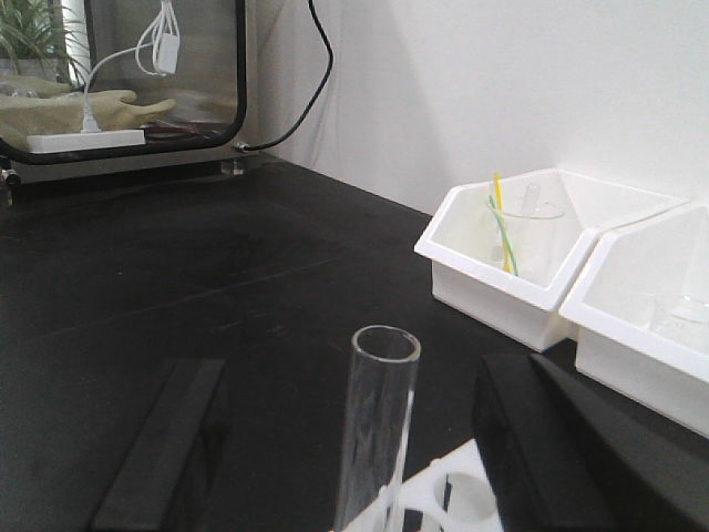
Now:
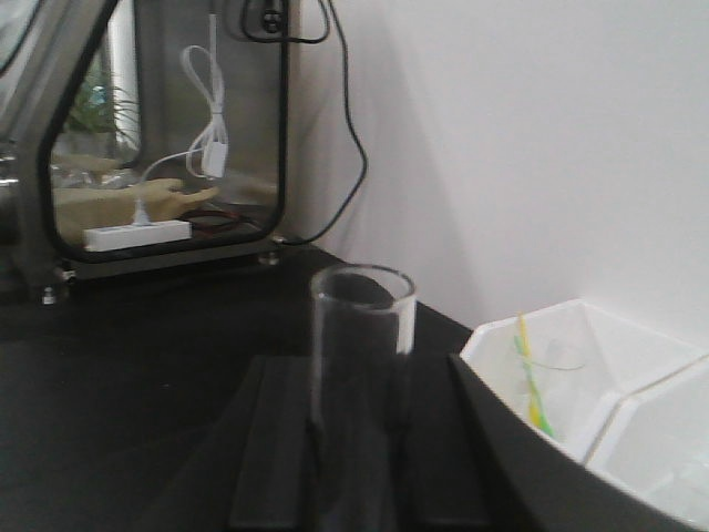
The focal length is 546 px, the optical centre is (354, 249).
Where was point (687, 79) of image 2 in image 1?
out of view
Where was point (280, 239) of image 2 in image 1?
[243, 145]
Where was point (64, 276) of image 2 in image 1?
[4, 175]
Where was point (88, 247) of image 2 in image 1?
[32, 150]
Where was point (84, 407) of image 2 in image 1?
[30, 290]
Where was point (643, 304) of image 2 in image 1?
[621, 161]
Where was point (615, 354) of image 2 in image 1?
[593, 217]
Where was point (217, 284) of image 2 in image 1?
[178, 190]
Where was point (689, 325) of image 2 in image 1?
[669, 175]
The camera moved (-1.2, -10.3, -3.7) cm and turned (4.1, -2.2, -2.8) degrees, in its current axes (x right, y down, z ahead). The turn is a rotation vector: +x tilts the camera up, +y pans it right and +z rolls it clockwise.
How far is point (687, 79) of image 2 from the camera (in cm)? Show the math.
In image 1: out of view, so can't triangulate
Depth ≈ 57.7 cm
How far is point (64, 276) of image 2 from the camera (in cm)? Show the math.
In image 1: (4, 175)
Lens distortion: small
Without the rotation = (4, 175) rotated by (-4.1, 2.2, 2.8) degrees = (38, 200)
Shift in y = 200 - 276 = -76 px
Pixels from centre = 200 - 249 = -49 px
Depth = (focal length · move down - pixels from centre · move ahead) / shift = (546 · (-10.3) - (-49) · (-3.7)) / (-76) = (-5623.8 - 181.3) / (-76) = -5805.1 / (-76) = 76.4 cm
